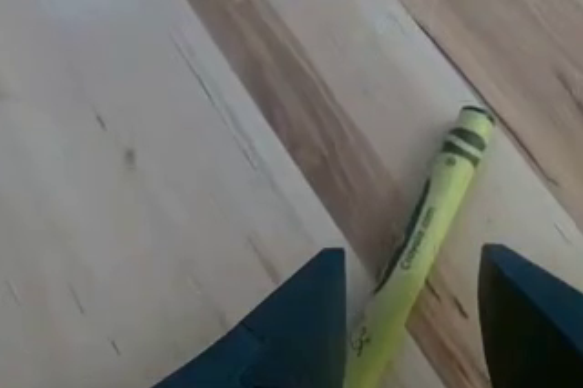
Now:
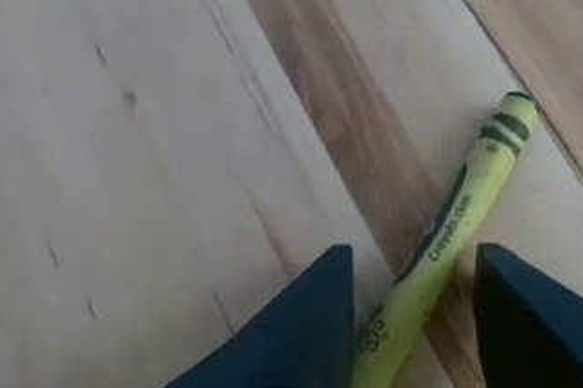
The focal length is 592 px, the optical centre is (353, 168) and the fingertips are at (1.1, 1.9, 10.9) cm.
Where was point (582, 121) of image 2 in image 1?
[535, 120]
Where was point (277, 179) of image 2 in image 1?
[267, 211]
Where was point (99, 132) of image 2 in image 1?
[111, 188]
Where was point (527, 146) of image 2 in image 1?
[485, 154]
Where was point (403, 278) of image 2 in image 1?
[380, 288]
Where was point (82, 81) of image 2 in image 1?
[86, 145]
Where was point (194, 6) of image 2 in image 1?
[178, 67]
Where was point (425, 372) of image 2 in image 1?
[412, 368]
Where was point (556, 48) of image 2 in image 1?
[505, 56]
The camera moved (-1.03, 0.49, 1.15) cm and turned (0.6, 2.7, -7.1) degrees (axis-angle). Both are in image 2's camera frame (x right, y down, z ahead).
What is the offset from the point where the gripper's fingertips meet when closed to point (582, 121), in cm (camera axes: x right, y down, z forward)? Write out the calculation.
Match in image 1: (535, 120)
Lens distortion: small
With the camera's turn undone = (535, 120) rotated by (-0.6, -2.7, 7.1) degrees = (509, 148)
Disparity in x = 509 - 582 = -73 px
Pixels from centre = 509 - 353 = 156 px
Depth = (focal length * move right - pixels from centre * move ahead) / disparity = (592 * (-1.03) - 156 * 1.15) / (-73) = (-609.76 - 179.4) / (-73) = -789.16 / (-73) = 10.8 cm
Right of the camera = (x - centre x) * depth / focal length = (582 - 353) * 10.8 / 592 = 4.2 cm
Down from the camera = (y - centre y) * depth / focal length = (121 - 168) * 10.8 / 592 = -0.9 cm
Offset = (right, down, depth) - fingertips = (4.2, -0.9, 10.8) - (1.1, 1.9, 10.9) = (3.1, -2.8, -0.1) cm
Is that point where the fingertips would close? no
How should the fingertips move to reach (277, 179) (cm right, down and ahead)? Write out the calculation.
Match in image 1: (267, 211)
Lens distortion: small
With the camera's turn undone = (267, 211) rotated by (-0.6, -2.7, 7.1) degrees = (233, 205)
Disparity in x = 233 - 277 = -44 px
Pixels from centre = 233 - 353 = -120 px
Depth = (focal length * move right - pixels from centre * move ahead) / disparity = (592 * (-1.03) - (-120) * 1.15) / (-44) = (-609.76 - (-138)) / (-44) = -471.76 / (-44) = 10.7 cm
Right of the camera = (x - centre x) * depth / focal length = (277 - 353) * 10.7 / 592 = -1.4 cm
Down from the camera = (y - centre y) * depth / focal length = (179 - 168) * 10.7 / 592 = 0.2 cm
Offset = (right, down, depth) - fingertips = (-1.4, 0.2, 10.7) - (1.1, 1.9, 10.9) = (-2.5, -1.7, -0.2) cm
Is that point where the fingertips would close? maybe
